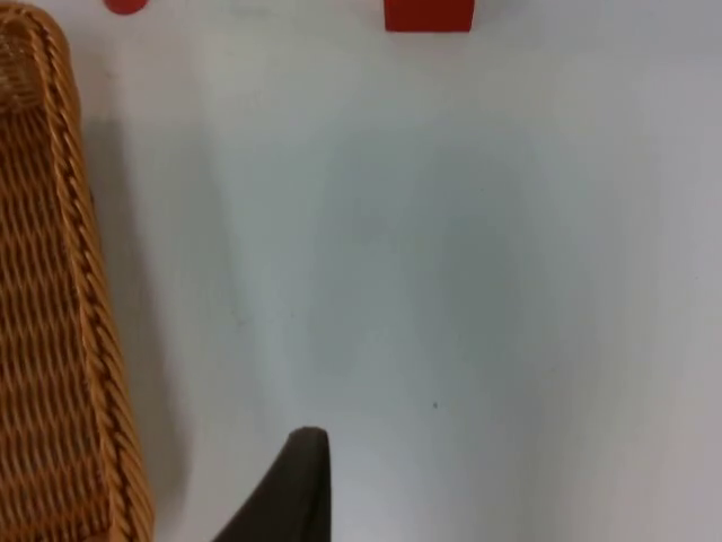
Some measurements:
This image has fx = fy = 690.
* **the surface at (256, 516) camera depth:** 8.7 cm
* **depth of the surface at (260, 189):** 38.6 cm
* **camera range to the surface at (298, 182):** 38.6 cm
* **the surface at (428, 87) → the surface at (507, 376) length:** 17.0 cm
* **camera range to the surface at (428, 87):** 39.5 cm
* **the surface at (278, 53) depth (from camera):** 40.5 cm
